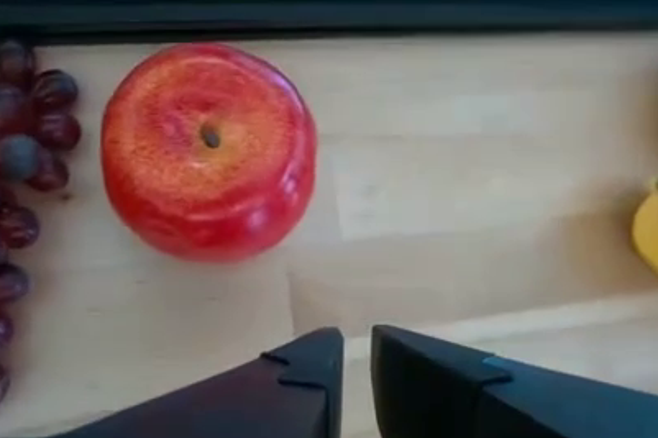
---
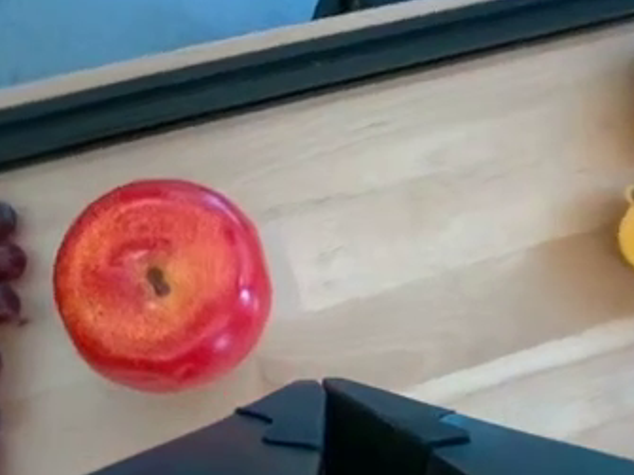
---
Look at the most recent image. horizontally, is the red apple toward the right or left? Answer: left
